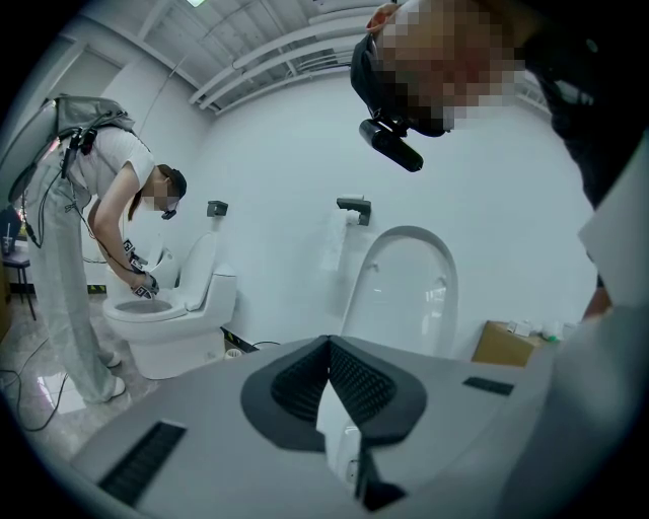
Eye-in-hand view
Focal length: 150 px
[request] I need to know which is nearer the camera, pixel 306,331 or pixel 251,256.
[reply] Pixel 306,331.
[request] I need to know which is nearer the camera, pixel 410,340 or pixel 272,314.
[reply] Pixel 410,340.
[request] I need to know which is nearer the camera, pixel 211,161 or pixel 389,305.
[reply] Pixel 389,305.
